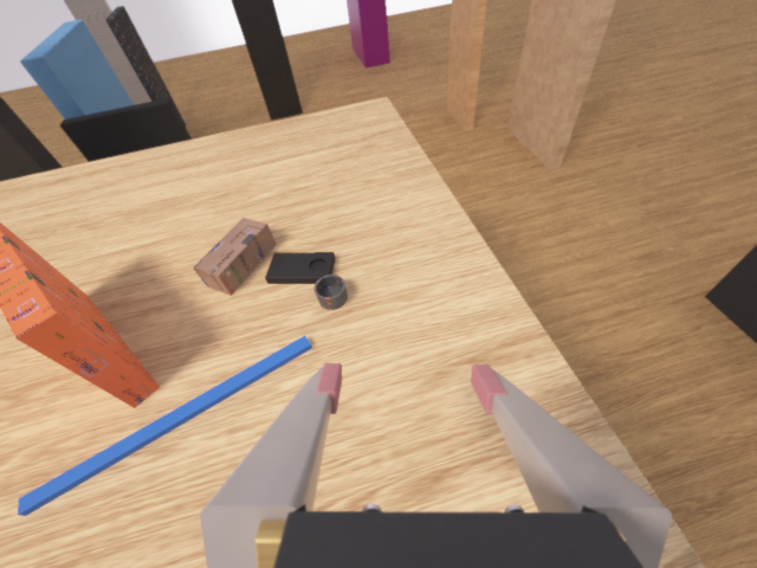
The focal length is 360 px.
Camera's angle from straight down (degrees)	40
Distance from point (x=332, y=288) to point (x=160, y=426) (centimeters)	23
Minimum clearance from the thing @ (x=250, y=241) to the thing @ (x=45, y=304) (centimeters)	11
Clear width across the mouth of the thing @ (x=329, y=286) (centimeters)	3
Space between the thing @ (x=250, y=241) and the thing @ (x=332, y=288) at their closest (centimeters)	11
